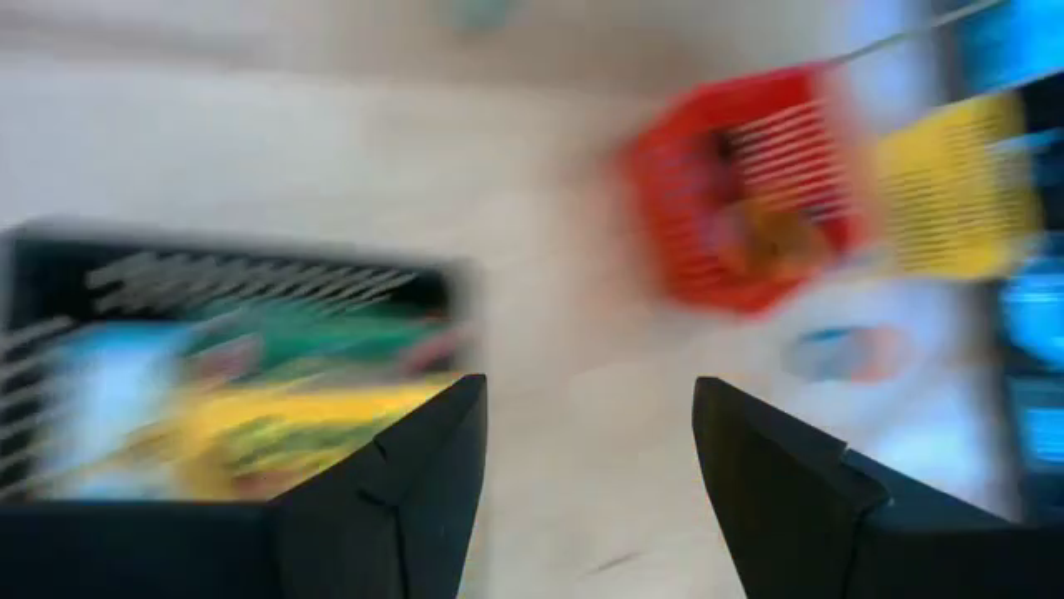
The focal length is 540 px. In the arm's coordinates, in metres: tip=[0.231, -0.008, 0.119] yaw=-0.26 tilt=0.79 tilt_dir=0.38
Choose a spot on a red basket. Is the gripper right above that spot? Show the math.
Red basket: pixel (788, 148)
Going straight down, the gripper lands at: (357, 378)
Gap right in the picture ≈ 0.247 m
Gap up in the picture ≈ 0.134 m
Picture right, in the arm's axes = (cos(yaw), sin(yaw)) = (cos(-0.26), sin(-0.26)) = (0.966, -0.257)
Picture up, in the arm's axes = (-sin(yaw), cos(yaw)) = (0.257, 0.966)
Move = gap right * picture right + gap up * picture up = 0.247 * (0.966, -0.257) + 0.134 * (0.257, 0.966) = (0.273, 0.066) m
New position = tip + move = (0.231, -0.008) + (0.273, 0.066) = (0.504, 0.058) m
Distance to move = sqrt(0.273^2 + 0.066^2) = 0.281 m
Lined up (within 0.02 m)? 0.281 >= 0.02, so no
